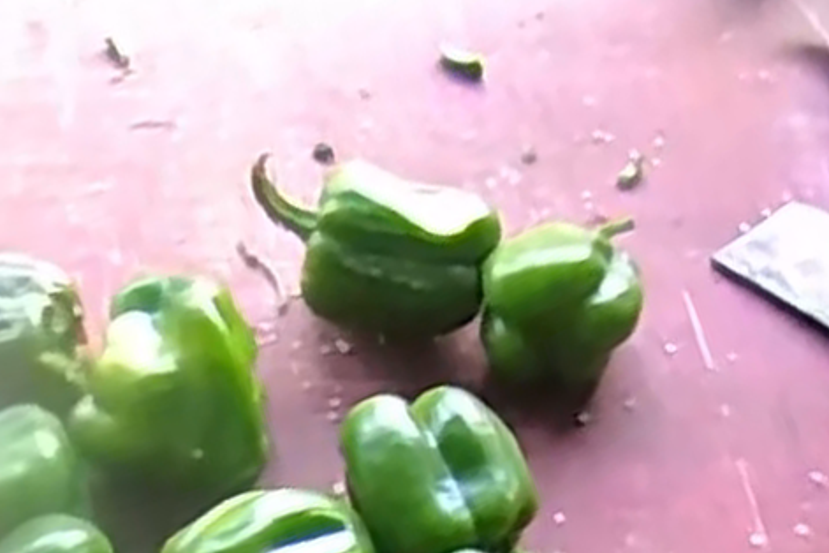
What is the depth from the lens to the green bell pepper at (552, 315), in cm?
63.3
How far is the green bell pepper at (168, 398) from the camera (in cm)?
56.9
